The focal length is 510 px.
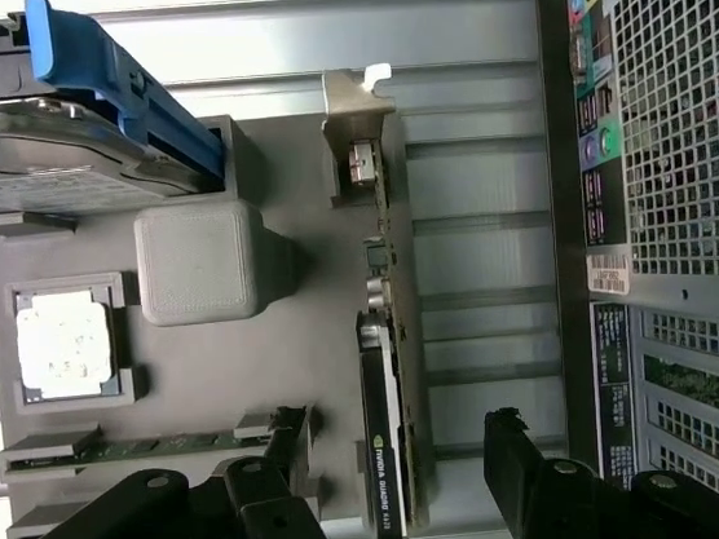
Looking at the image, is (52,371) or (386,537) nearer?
(386,537)

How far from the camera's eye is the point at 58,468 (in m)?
0.232

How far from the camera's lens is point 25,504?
0.260 metres

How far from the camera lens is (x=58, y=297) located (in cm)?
24.2

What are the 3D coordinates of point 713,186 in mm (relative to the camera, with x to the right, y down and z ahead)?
(112, -26, 157)

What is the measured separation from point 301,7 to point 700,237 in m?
0.213

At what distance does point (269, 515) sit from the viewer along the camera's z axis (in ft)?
0.276

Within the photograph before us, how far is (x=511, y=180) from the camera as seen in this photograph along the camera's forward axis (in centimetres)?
26.3

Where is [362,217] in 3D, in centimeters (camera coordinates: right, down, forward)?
(0.2, -2.7, 26.2)

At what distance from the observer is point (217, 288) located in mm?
119

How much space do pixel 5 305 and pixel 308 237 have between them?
0.149 metres

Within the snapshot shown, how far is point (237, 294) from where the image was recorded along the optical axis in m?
0.119

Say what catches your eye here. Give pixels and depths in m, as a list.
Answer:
- raised grey block (201, 256): 0.119 m
- gpu (389, 380): 0.184 m
- blue carrier (124, 83): 0.125 m

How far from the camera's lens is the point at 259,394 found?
0.858ft

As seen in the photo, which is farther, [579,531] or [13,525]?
[13,525]

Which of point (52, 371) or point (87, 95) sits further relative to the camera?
point (52, 371)

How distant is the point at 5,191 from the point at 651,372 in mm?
276

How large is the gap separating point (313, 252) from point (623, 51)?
0.537ft
